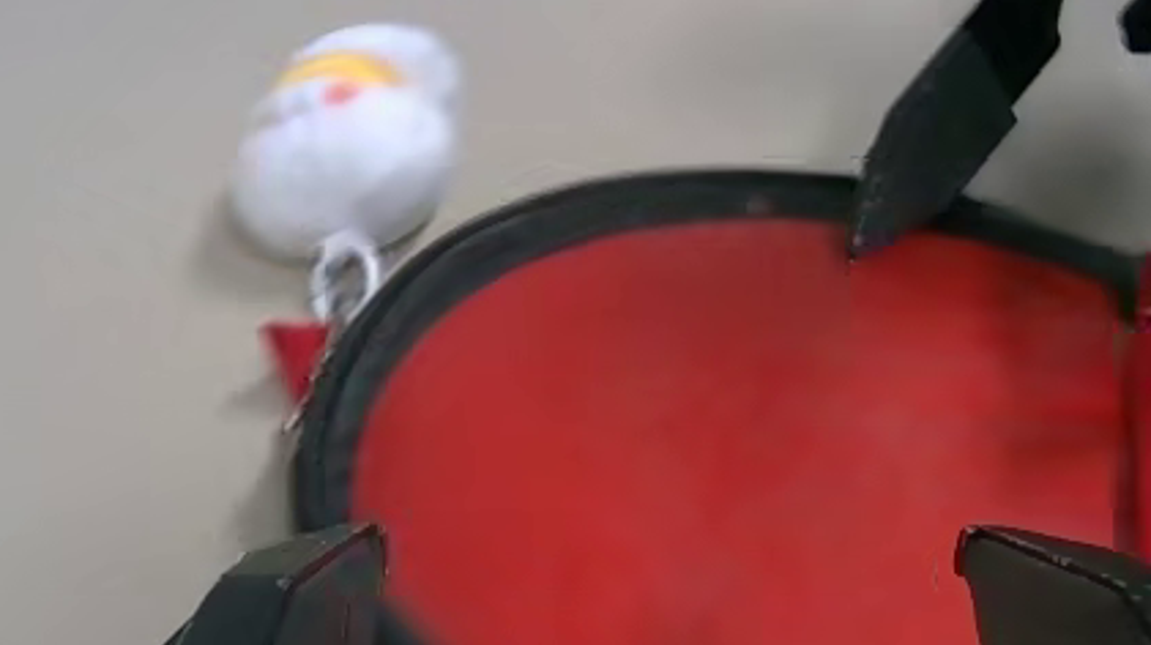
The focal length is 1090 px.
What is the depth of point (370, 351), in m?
0.224
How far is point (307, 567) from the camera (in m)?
0.084
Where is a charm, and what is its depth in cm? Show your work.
Location: (348, 135)
Opposite edges: (242, 137), (457, 148)
Size in pixels = √((457 - 242)² + (148 - 137)²) = 215 px
Real size ≈ 5.2 cm
Distance = focal length × real size / size in pixels = 1090 × 5.2 / 215 = 26.4 cm
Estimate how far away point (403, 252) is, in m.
0.267
